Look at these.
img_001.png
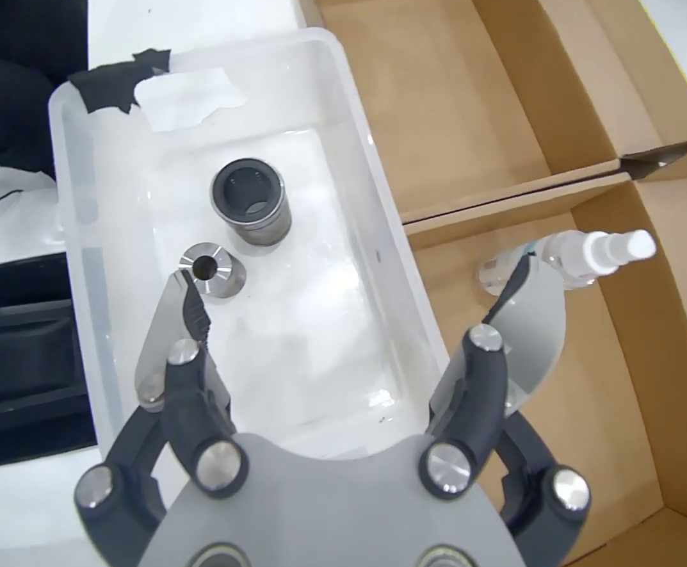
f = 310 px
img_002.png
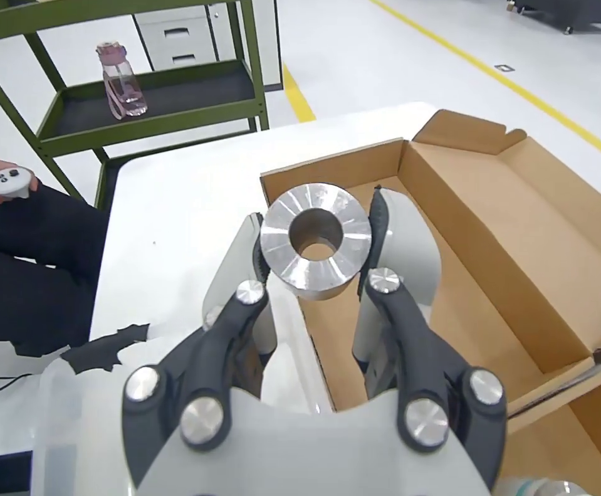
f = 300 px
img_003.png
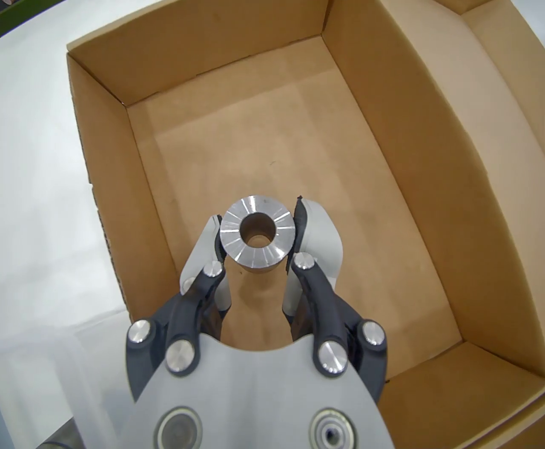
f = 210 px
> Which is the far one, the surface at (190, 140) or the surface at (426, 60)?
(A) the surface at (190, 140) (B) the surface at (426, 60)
(A) the surface at (190, 140)
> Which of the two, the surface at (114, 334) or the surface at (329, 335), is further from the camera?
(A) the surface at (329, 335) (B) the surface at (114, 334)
(B) the surface at (114, 334)
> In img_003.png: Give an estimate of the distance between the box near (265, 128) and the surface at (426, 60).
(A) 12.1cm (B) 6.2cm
(A) 12.1cm
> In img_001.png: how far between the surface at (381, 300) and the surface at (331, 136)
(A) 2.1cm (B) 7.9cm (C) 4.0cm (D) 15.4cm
(D) 15.4cm
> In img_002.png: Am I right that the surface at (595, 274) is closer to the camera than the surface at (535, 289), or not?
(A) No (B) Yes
(A) No
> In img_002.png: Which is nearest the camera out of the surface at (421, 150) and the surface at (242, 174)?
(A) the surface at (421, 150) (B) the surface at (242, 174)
(A) the surface at (421, 150)
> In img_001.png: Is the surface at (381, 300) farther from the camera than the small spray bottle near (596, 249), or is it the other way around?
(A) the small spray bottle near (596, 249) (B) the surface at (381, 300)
(B) the surface at (381, 300)
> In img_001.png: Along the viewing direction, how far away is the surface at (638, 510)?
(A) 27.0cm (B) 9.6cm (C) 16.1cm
(A) 27.0cm
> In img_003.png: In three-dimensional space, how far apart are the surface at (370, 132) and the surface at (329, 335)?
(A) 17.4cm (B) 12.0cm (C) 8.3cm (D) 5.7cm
(A) 17.4cm
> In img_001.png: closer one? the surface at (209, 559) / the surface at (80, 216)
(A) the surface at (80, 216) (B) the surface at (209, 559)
(B) the surface at (209, 559)
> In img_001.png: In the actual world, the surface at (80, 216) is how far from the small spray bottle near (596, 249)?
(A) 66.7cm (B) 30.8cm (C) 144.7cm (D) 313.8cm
(B) 30.8cm
